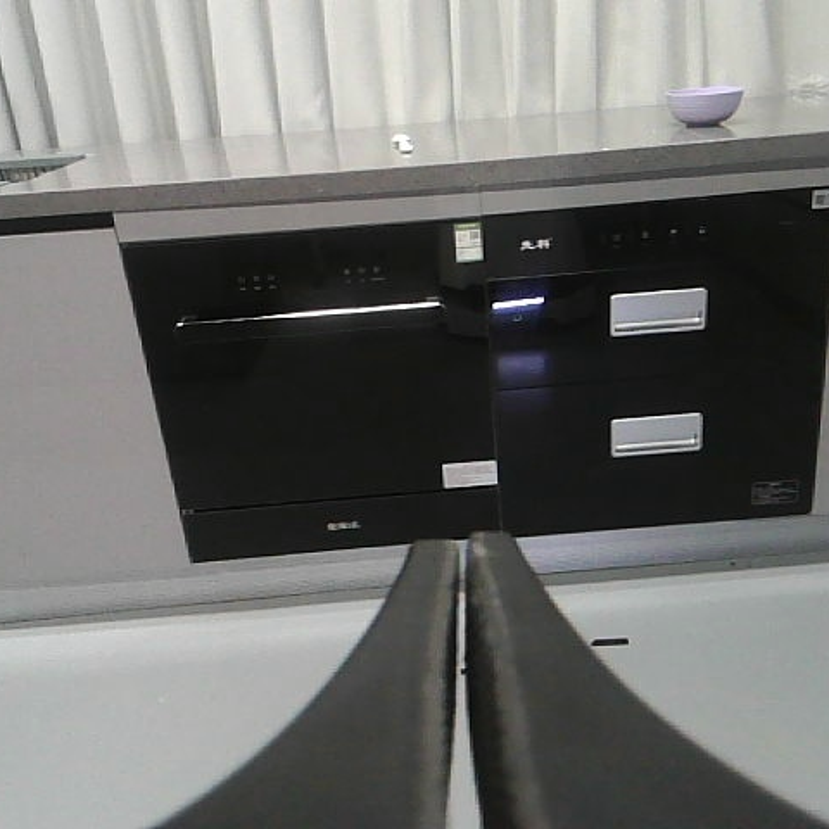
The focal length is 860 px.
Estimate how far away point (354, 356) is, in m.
1.459
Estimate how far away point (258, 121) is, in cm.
191.8
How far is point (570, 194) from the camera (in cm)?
137.4
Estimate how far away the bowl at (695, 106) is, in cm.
140.8
